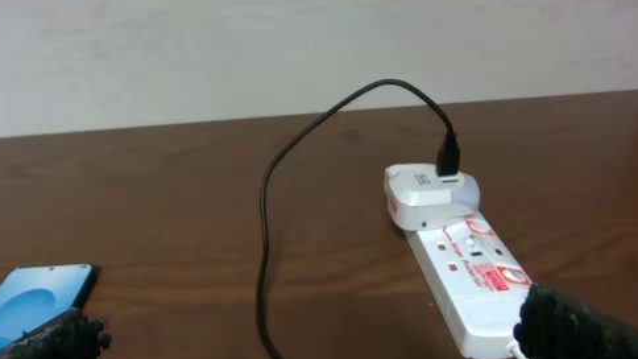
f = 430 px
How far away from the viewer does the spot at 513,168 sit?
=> Roughly 46.9 cm from the viewpoint.
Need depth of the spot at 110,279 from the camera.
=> 33.3 cm or so.
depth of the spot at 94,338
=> Roughly 9.1 cm.
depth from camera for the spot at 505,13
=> Estimated at 57.4 cm.
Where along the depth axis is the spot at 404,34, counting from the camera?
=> It's roughly 57.0 cm from the lens.
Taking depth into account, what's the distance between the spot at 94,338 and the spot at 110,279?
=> Approximately 27.2 cm.
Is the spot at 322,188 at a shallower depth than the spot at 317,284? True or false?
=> false
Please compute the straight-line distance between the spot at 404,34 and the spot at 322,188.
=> Around 26.0 cm.
